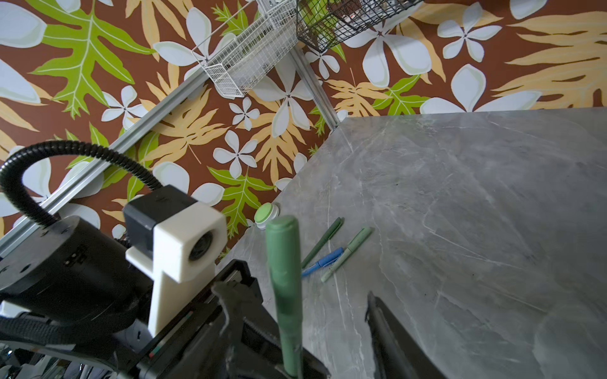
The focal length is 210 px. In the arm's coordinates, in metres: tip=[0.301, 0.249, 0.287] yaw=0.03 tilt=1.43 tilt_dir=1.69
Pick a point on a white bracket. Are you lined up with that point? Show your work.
White bracket: pixel (177, 249)
Going straight down, the gripper lands at: (300, 310)
Gap right in the picture ≈ -0.044 m
Gap up in the picture ≈ 0.023 m
Picture right, in the arm's axes = (cos(yaw), sin(yaw)) = (cos(0.03), sin(0.03)) = (1.000, 0.030)
Picture up, in the arm's axes = (-sin(yaw), cos(yaw)) = (-0.030, 1.000)
Move = gap right * picture right + gap up * picture up = -0.044 * (1.000, 0.030) + 0.023 * (-0.030, 1.000) = (-0.045, 0.022) m
Target = tip + move = (0.301, 0.249) + (-0.045, 0.022) = (0.256, 0.271) m
Length of the move = sqrt((-0.045)^2 + 0.022^2) = 0.050 m
Lined up (within 0.02 m)? 0.050 >= 0.02, so no
